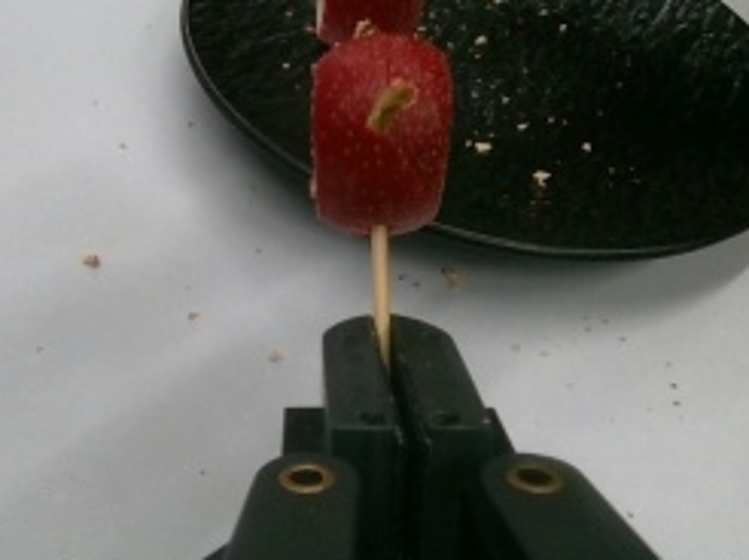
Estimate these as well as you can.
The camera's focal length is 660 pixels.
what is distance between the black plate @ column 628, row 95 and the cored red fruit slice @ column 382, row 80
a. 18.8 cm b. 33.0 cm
a. 18.8 cm
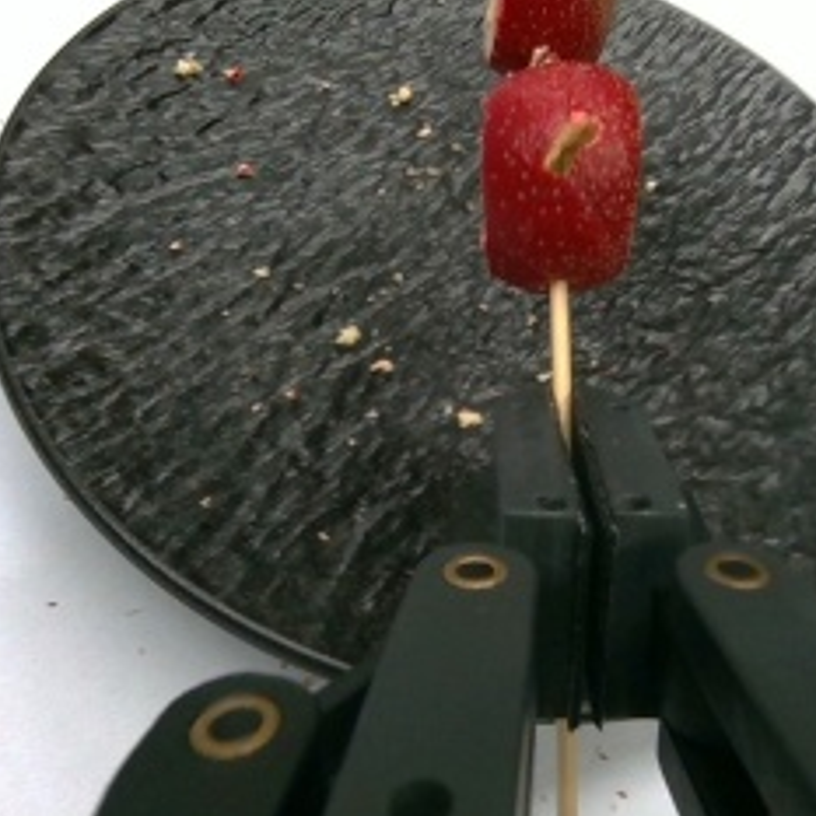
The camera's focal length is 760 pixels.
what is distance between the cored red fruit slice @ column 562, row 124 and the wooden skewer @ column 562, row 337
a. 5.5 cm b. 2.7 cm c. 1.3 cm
b. 2.7 cm
